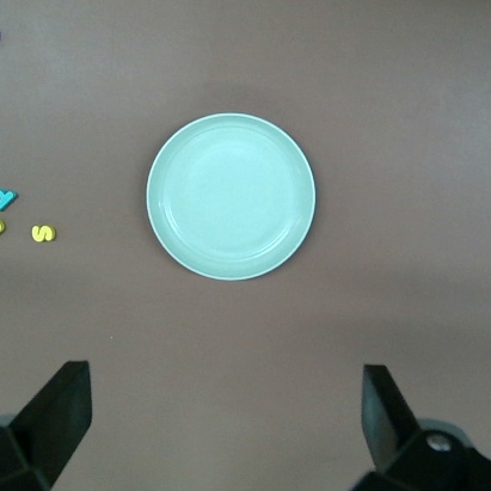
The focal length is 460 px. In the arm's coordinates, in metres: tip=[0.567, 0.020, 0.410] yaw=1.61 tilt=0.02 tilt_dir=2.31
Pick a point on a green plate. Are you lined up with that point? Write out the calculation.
Green plate: at (231, 196)
Going straight down, the gripper lands at: (243, 221)
Offset right in the image ≈ -0.015 m
Offset up in the image ≈ 0.031 m
Image right, in the arm's axes = (cos(yaw), sin(yaw)) = (cos(1.61), sin(1.61)) = (-0.039, 0.999)
Image up, in the arm's axes = (-sin(yaw), cos(yaw)) = (-0.999, -0.039)
Move = offset right × image right + offset up × image up = -0.015 × (-0.039, 0.999) + 0.031 × (-0.999, -0.039) = (-0.030, -0.016) m
New position = tip + move = (0.567, 0.020) + (-0.030, -0.016) = (0.537, 0.004) m
Distance to move = √((-0.030)² + (-0.016)²) = 0.034 m
Lined up (within 0.02 m)? 0.034 ≥ 0.02, so no
